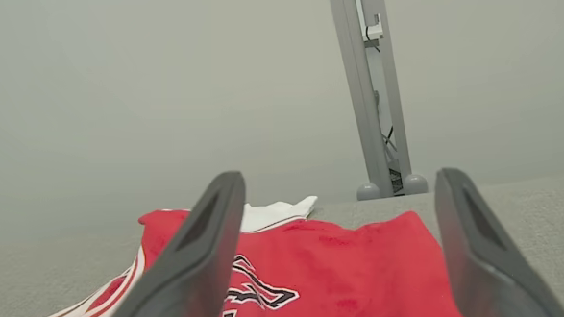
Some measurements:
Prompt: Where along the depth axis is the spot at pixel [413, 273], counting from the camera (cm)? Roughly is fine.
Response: Looking through the camera, the spot at pixel [413, 273] is about 29 centimetres away.

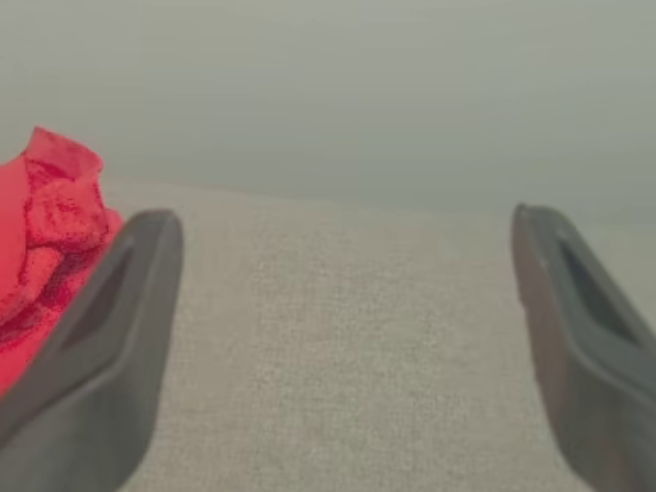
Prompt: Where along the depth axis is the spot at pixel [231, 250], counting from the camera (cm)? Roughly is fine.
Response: Looking through the camera, the spot at pixel [231, 250] is about 42 centimetres away.

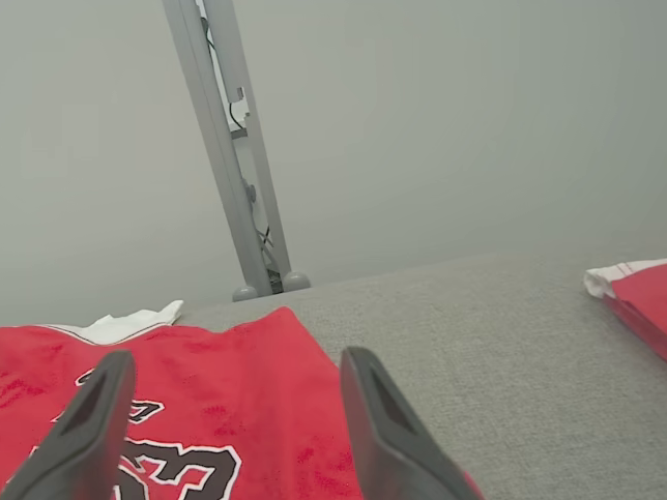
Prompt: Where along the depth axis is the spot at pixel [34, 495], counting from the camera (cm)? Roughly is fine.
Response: Looking through the camera, the spot at pixel [34, 495] is about 6 centimetres away.

